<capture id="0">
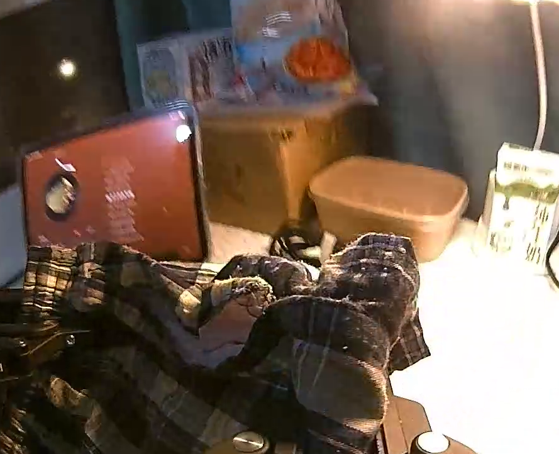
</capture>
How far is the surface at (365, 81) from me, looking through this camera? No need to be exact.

0.45 m

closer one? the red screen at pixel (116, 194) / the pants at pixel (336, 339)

the pants

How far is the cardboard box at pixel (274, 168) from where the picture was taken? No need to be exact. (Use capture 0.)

0.41 m

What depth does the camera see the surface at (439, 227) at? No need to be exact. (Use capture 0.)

0.35 m

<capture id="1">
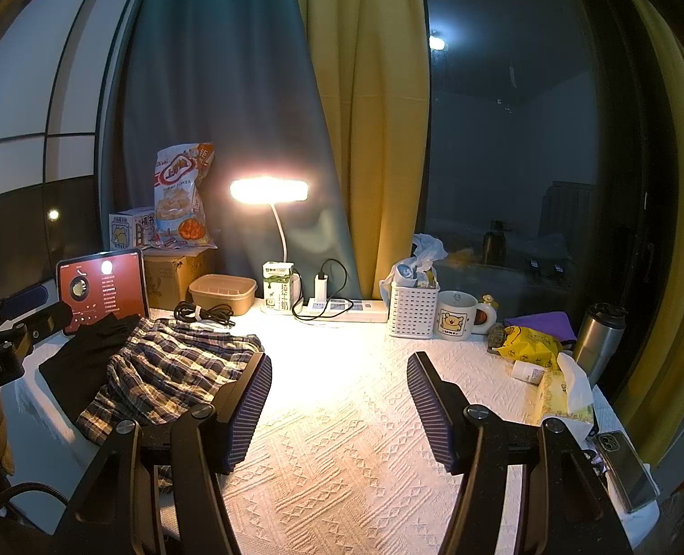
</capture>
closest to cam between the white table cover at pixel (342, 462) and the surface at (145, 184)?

the white table cover at pixel (342, 462)

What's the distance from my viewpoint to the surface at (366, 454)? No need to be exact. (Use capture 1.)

0.30 m

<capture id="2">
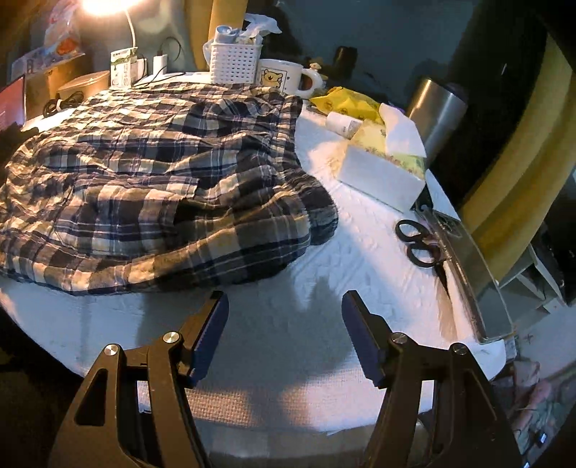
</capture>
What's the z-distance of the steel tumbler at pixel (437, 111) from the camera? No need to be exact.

0.22 m

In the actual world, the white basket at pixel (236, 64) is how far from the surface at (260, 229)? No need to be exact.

0.41 m

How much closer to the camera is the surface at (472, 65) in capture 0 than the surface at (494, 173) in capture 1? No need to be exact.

0.46 m

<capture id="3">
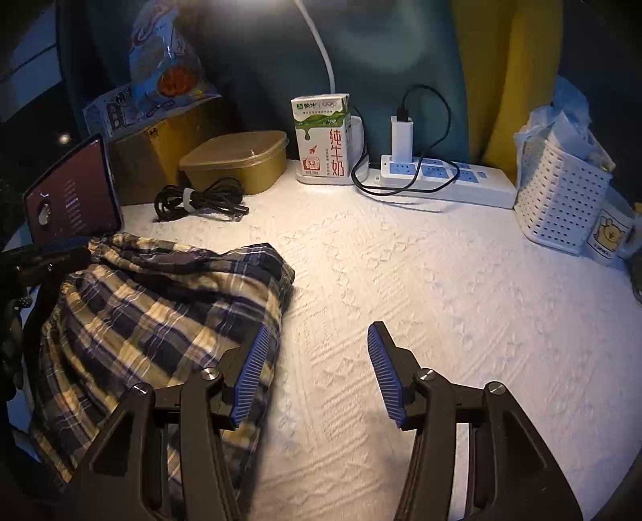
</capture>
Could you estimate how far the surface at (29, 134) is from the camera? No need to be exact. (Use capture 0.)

0.46 m

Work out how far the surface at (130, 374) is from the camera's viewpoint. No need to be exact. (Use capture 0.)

0.14 m

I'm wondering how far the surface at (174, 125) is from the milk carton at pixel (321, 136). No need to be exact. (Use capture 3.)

0.24 m

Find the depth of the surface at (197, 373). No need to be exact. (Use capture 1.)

0.36 m

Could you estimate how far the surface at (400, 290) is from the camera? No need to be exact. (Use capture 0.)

0.09 m

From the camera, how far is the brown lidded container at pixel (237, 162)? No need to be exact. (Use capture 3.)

0.29 m

